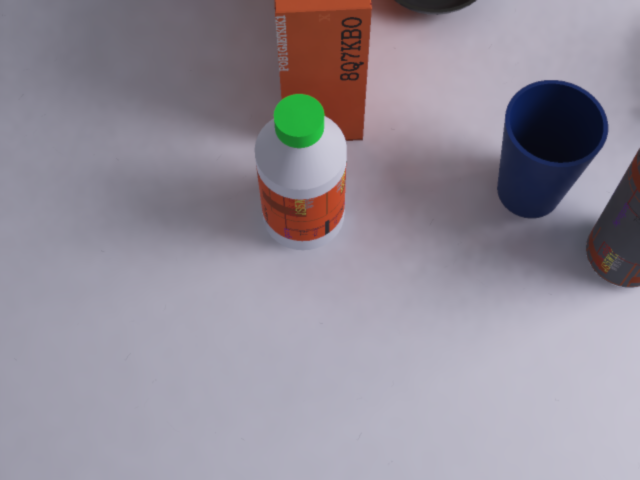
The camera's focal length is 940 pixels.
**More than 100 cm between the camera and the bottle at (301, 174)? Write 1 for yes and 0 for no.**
0

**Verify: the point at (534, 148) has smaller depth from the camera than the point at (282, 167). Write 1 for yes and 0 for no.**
0

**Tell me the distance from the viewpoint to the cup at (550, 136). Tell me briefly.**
Close to 65.3 cm.

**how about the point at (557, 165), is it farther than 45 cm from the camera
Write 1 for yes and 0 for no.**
1

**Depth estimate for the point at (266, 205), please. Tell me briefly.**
About 62.4 cm from the camera.

